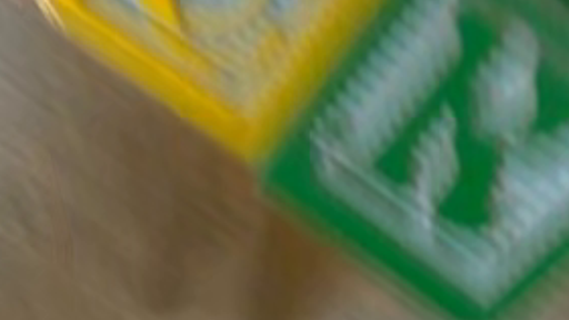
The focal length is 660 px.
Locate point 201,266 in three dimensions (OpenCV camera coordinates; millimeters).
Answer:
(-13, 17, 104)

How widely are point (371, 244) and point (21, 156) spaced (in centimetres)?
6.3

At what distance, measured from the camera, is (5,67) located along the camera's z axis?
10.0 centimetres

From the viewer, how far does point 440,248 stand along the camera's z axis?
0.067 m

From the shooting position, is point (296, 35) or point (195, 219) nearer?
point (296, 35)

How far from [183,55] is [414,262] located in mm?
31

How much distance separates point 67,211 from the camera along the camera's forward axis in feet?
0.344

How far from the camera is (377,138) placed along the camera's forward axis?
65mm

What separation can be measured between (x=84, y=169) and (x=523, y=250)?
6.6 cm

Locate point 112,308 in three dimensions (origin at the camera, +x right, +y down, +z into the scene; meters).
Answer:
(-0.029, 0.026, 0.108)

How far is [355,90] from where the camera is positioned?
65 mm

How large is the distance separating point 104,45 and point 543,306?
7.2cm

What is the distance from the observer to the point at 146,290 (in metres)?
0.107

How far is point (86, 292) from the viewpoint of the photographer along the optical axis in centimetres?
10.8

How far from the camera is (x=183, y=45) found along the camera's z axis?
2.59 inches

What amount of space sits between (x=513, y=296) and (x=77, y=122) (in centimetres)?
6.7

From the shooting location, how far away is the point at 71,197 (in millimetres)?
104

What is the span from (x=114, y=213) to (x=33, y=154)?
0.054 feet

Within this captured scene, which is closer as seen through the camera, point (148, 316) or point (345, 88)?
point (345, 88)

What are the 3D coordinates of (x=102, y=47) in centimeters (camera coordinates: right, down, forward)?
(-1.9, -1.2, 6.7)
